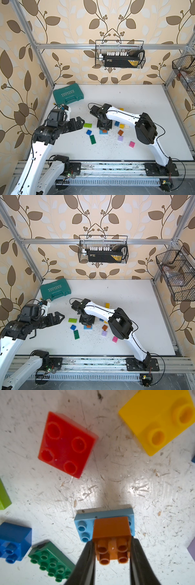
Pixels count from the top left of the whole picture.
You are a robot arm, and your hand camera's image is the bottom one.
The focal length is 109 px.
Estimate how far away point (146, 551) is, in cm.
15.4
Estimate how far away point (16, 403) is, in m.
0.083
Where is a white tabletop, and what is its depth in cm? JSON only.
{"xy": [121, 484], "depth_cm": 11.2}
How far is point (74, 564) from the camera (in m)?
0.162
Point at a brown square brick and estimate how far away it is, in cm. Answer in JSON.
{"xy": [110, 527], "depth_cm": 9.4}
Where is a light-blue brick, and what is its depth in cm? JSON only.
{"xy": [83, 525], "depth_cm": 11.2}
